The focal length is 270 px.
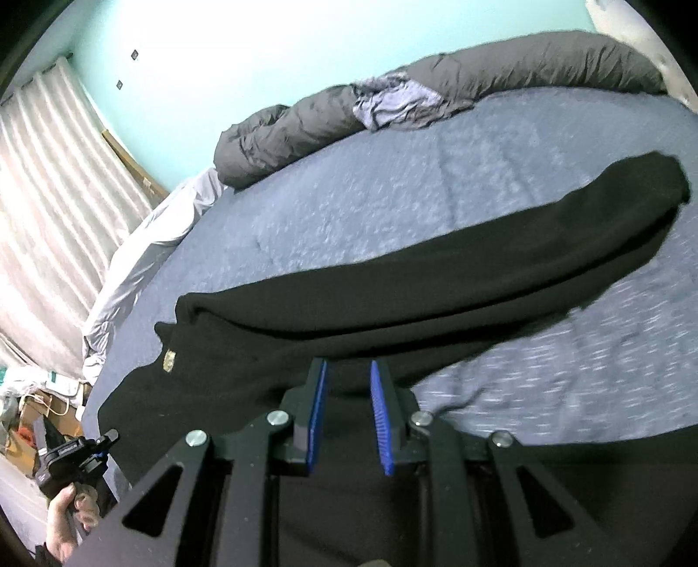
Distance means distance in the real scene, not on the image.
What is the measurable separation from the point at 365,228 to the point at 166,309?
522mm

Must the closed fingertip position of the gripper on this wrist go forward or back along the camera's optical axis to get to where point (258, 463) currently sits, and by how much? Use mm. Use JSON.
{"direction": "back", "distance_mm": 71}

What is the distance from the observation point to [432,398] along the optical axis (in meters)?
0.189

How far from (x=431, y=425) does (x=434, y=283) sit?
0.161m

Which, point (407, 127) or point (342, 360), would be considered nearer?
point (342, 360)

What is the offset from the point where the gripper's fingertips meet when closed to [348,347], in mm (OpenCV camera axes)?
(-2, 5, 95)

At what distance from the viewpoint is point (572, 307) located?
6.45 inches

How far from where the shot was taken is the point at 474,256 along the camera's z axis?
221mm

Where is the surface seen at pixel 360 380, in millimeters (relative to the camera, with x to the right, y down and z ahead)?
(9, 64, 205)

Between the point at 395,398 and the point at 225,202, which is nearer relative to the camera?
the point at 395,398

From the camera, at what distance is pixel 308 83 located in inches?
34.71

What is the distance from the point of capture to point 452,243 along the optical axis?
0.250 m

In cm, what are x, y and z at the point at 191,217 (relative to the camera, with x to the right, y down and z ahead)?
(-69.6, -36.1, 99.3)

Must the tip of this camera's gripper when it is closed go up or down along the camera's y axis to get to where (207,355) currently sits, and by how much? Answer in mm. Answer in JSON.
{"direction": "down", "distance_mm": 36}

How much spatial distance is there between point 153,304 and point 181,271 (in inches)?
5.21

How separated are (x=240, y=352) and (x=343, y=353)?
0.140 m

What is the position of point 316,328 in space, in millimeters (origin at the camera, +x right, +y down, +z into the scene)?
(-31, 28, 249)

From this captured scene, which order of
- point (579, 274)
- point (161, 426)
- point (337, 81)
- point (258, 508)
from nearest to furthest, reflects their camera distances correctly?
point (258, 508) → point (579, 274) → point (161, 426) → point (337, 81)

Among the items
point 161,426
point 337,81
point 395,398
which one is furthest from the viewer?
point 337,81

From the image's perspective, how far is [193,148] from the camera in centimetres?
120.1

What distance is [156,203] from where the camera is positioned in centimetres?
142.7

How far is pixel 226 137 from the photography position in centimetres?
84.1

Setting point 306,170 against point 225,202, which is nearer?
point 306,170

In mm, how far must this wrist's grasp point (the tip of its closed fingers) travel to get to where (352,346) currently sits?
93

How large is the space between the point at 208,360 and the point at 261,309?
10.4cm

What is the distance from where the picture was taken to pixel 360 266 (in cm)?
26.9

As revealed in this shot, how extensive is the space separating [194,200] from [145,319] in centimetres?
69.9
